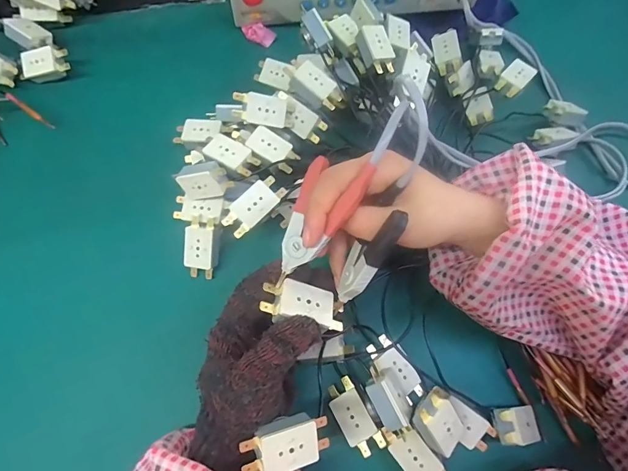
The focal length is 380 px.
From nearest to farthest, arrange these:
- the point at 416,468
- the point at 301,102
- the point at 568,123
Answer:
the point at 416,468 < the point at 301,102 < the point at 568,123

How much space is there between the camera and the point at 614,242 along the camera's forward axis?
31.2 centimetres

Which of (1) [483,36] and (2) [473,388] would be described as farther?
(1) [483,36]

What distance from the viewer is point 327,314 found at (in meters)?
0.26

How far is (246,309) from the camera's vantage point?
0.27 metres

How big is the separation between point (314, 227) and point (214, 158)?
158 millimetres

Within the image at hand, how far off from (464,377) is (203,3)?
1.741 feet

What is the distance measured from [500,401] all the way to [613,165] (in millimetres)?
288

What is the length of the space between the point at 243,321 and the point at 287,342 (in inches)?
1.55

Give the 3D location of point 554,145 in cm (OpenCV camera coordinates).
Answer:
(25.3, -9.5, 39.7)

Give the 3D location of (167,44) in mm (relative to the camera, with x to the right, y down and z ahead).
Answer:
(-180, -235, 476)

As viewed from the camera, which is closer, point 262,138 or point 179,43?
point 262,138

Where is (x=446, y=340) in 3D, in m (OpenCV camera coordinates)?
(0.129, 0.102, 0.370)

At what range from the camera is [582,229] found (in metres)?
0.27

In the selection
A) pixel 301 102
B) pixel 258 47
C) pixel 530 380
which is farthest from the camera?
pixel 258 47

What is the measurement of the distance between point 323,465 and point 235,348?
0.436 ft

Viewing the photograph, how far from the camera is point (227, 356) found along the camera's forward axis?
0.27 m

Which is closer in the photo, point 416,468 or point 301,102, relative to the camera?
point 416,468

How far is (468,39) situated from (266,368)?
458 mm

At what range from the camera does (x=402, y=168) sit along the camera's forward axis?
0.24 meters

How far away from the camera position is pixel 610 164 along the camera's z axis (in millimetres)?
416

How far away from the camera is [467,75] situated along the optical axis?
0.43 m

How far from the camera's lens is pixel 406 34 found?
0.42 m
